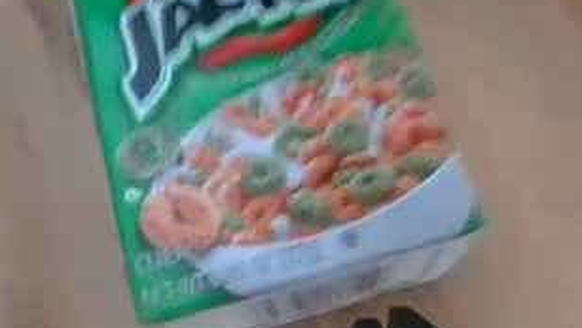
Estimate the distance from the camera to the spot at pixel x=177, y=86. ~141mm.
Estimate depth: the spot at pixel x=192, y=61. ~144mm.
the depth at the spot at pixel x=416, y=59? ~139mm.
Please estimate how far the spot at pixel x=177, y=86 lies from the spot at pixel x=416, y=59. ~54mm.
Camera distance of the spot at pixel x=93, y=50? ~148mm.
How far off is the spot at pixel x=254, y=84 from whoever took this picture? ~139mm.
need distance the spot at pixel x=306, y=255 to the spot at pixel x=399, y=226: ~20mm.
